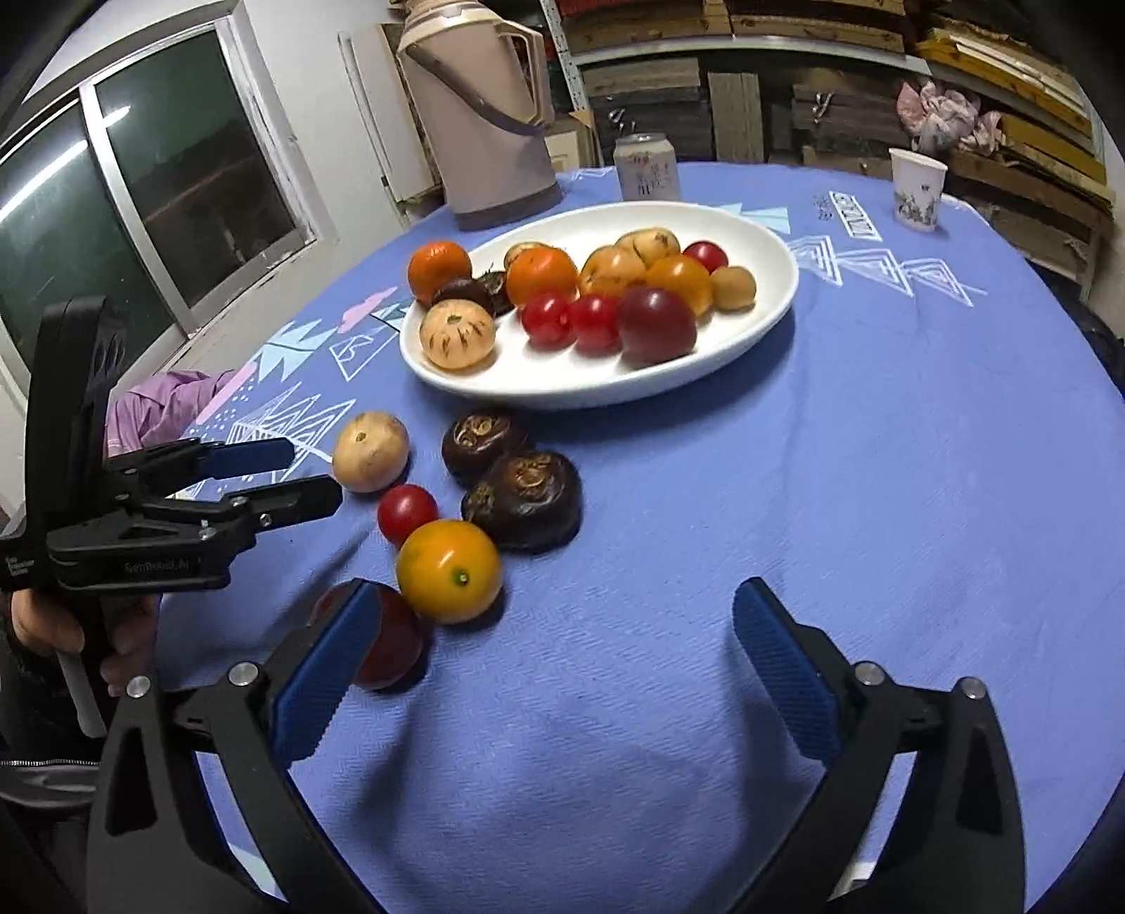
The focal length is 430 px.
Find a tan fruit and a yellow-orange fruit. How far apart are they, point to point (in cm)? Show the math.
Tan fruit: pixel (371, 452), depth ≈ 19.4 cm
Yellow-orange fruit: pixel (451, 571), depth ≈ 13.2 cm
Offset in the image plane ≈ 6.8 cm
Depth offset = 19.4 - 13.2 = 6.2 cm
Distance = √(offset in the image plane² + depth offset²) = √(6.8² + 6.2²) = 9.2 cm
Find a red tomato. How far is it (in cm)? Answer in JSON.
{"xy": [406, 514], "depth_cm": 16.9}
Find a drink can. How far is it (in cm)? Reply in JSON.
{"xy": [645, 167], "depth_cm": 35.2}
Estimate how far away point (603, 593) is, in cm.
14.7
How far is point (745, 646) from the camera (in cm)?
10.4
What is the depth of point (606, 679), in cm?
12.6
